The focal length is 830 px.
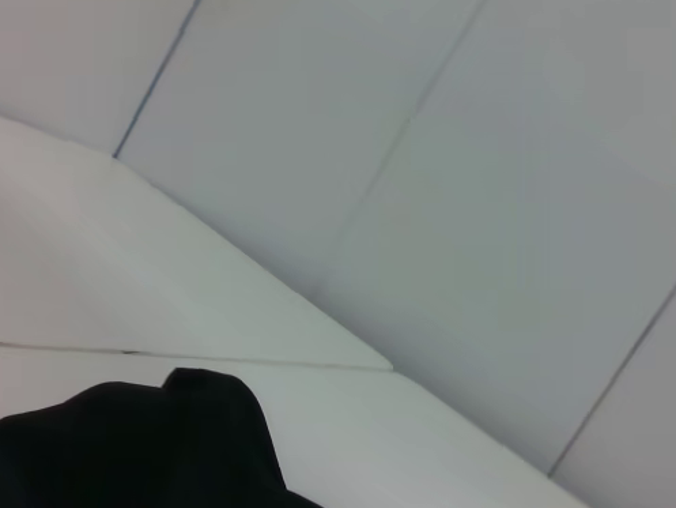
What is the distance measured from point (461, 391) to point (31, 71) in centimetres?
66.1

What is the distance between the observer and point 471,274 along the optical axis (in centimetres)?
97.9

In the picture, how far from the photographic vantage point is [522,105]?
0.973m

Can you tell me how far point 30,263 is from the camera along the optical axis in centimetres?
63.8

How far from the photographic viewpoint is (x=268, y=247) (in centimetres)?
110.7

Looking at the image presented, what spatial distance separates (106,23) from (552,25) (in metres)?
0.558

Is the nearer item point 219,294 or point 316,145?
point 219,294

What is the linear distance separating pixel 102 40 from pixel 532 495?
76.9cm

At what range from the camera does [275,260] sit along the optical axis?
1.102 metres

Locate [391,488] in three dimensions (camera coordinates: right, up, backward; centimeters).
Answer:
(3.9, -17.3, -61.1)

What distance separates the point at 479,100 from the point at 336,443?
51.7 cm

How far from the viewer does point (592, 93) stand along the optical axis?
94.2 centimetres

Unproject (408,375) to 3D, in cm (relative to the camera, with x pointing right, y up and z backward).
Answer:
(8.6, -14.7, -100.0)

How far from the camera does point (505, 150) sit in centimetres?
97.7

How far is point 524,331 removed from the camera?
37.08 inches

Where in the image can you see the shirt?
[86,488]

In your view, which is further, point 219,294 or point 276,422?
point 219,294

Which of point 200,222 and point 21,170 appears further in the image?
point 200,222
